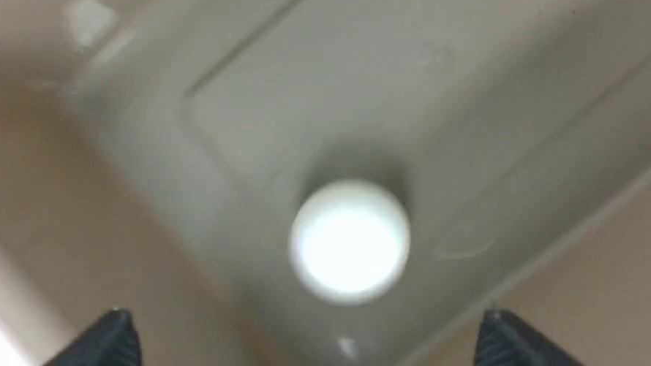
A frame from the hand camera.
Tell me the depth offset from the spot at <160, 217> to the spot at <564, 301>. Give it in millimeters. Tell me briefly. -35 millimeters, approximately.
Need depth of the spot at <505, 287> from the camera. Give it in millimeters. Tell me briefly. Somewhere near 248 millimeters.
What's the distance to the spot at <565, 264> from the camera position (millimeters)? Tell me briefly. Depth: 237 millimeters.
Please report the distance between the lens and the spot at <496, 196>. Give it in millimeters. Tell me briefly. 252 millimeters from the camera.
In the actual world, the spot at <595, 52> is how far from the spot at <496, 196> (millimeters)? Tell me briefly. Somewhere around 64 millimeters.
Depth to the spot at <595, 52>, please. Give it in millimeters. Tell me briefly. Around 251 millimeters.
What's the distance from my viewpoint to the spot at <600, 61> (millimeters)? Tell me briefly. About 251 millimeters.
